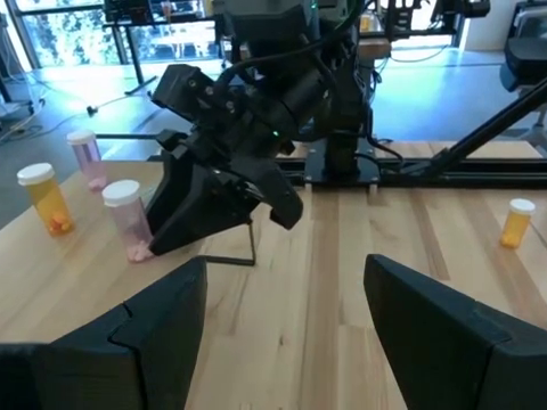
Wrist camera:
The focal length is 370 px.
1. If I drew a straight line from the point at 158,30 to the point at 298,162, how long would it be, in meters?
around 4.36 m
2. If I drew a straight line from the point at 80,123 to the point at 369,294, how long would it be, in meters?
around 3.94 m
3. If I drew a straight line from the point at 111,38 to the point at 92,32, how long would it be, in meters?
around 0.22 m
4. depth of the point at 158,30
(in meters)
around 4.31 m
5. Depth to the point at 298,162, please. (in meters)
around 0.70 m
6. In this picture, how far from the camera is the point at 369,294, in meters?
around 0.10 m
